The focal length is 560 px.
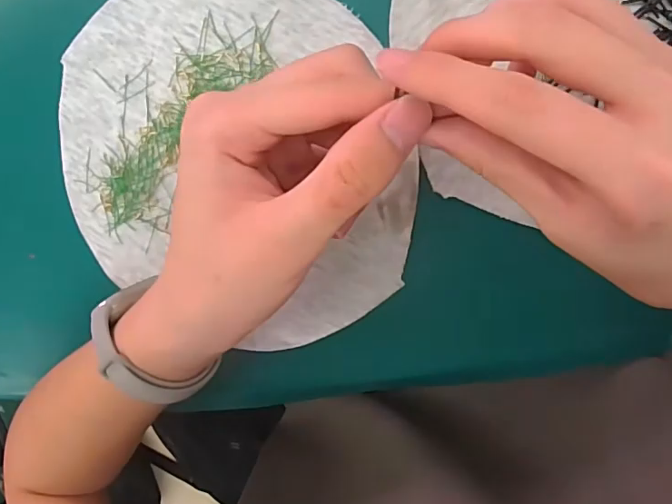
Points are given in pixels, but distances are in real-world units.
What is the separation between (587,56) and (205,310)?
0.144 metres

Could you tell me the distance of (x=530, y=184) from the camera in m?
0.166

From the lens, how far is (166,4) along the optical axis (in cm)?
23.4

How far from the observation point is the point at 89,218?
28.2 centimetres

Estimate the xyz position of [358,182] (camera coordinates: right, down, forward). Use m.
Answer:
(0.007, -0.021, 0.169)

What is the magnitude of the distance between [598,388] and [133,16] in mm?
310

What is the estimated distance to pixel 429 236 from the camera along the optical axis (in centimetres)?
25.9

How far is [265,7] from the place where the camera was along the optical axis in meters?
0.228

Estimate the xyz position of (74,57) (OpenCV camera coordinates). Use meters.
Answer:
(-0.135, -0.094, 0.248)

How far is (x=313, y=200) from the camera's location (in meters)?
0.172

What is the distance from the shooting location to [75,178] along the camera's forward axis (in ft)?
0.900

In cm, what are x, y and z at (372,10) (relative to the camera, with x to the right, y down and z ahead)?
(1.3, -10.2, 22.3)

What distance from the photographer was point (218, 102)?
0.176 metres

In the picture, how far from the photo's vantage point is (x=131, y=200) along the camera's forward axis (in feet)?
0.896
